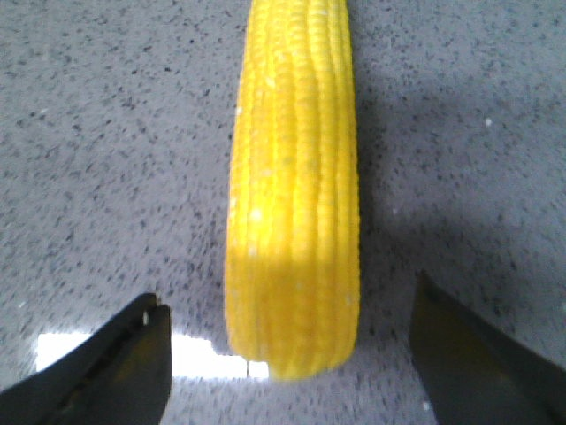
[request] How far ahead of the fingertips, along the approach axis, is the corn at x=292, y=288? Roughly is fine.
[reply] About 3 centimetres, forward only.
